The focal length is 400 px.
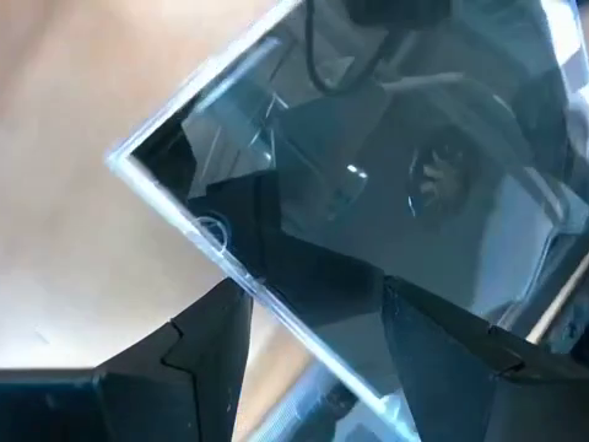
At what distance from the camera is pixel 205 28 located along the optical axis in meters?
0.109

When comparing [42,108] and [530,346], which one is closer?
[530,346]

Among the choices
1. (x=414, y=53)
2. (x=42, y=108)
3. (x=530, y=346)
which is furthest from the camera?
(x=414, y=53)

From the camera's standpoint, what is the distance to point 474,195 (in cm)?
14.8

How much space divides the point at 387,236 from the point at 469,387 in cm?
7.2

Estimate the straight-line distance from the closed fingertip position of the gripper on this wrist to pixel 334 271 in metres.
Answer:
0.017

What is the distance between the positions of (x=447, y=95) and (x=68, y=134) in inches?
4.58

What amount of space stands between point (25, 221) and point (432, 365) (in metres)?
0.101

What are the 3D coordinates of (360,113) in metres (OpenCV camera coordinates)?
(0.020, -0.033, 0.123)

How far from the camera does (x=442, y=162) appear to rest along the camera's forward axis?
0.458 feet

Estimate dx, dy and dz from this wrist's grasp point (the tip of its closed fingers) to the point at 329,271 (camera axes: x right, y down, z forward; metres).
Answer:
(0.002, -0.004, 0.015)

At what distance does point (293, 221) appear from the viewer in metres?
0.118

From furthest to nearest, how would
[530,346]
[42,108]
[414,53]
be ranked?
[414,53]
[42,108]
[530,346]

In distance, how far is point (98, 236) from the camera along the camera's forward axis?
0.107m

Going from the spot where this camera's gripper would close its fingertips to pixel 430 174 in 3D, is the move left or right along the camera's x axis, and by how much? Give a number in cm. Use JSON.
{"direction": "right", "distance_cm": 3.8}

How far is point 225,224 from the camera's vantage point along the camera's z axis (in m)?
0.109

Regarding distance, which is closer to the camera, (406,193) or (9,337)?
(9,337)

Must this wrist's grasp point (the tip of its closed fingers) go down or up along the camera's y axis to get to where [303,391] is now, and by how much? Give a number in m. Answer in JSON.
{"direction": "down", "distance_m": 0.044}

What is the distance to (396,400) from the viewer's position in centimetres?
13.9

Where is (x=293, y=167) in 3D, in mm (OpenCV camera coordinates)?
(0, -16, 116)

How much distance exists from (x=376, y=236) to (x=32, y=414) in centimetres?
11.0

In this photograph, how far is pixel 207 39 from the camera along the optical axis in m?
0.110

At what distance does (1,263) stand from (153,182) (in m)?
0.043

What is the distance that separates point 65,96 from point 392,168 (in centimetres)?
9.6

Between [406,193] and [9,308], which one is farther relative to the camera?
[406,193]

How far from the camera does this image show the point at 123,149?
10.0 centimetres

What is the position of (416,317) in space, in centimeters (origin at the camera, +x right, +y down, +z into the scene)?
(2.5, 2.0, 8.3)
